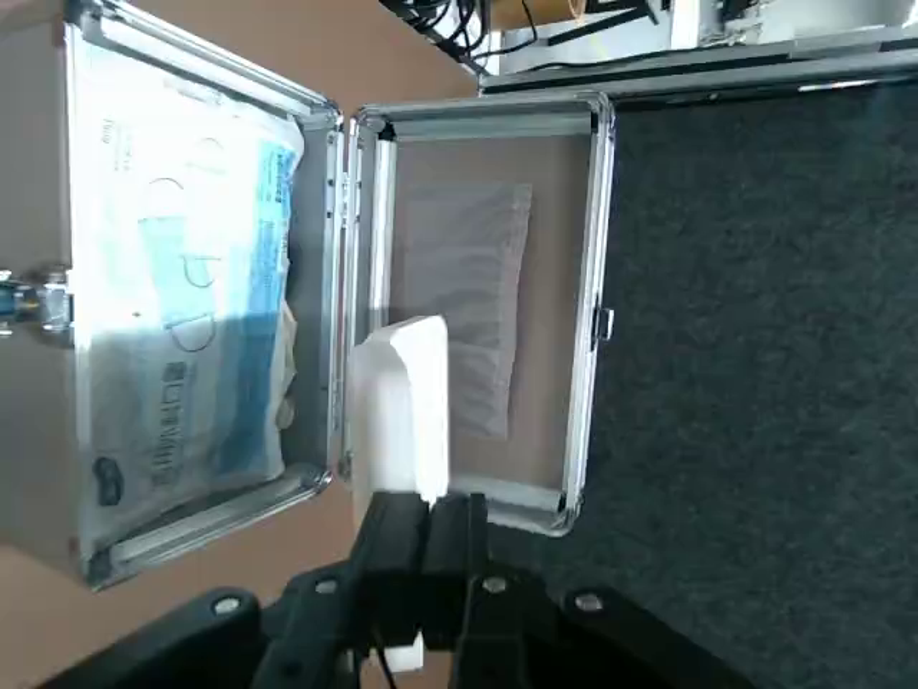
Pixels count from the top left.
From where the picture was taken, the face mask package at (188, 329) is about 11.7 inches away.
